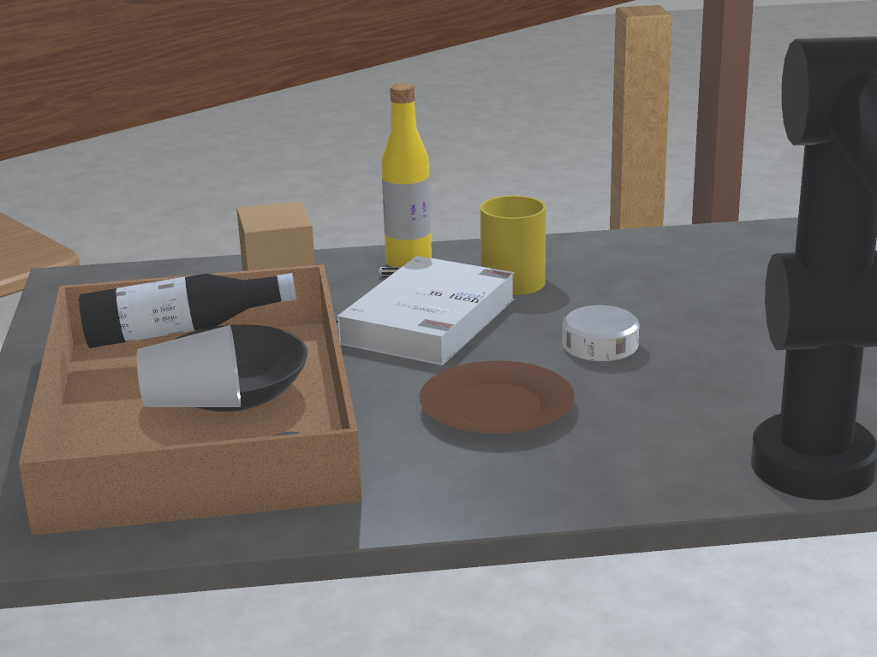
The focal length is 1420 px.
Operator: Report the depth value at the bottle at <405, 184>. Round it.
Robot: 1.8 m
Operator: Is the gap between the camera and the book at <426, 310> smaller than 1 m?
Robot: no
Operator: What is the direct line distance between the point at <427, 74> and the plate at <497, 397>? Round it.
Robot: 3.9 m
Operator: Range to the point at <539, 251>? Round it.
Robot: 1.7 m
